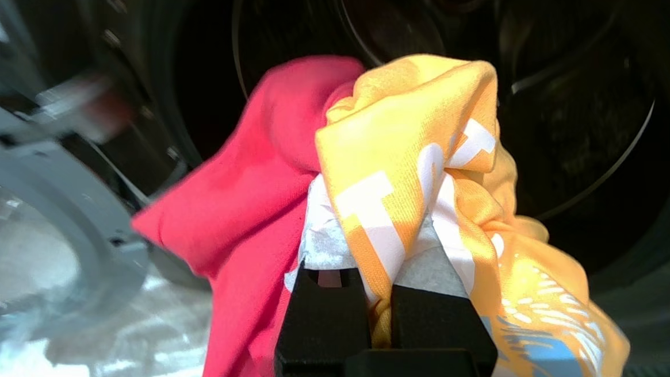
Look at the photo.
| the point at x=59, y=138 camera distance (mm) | 290 |
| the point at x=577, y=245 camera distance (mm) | 342 |
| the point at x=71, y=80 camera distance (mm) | 289 |
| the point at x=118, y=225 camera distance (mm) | 362 |
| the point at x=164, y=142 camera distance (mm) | 356 |
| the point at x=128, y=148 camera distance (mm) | 346 |
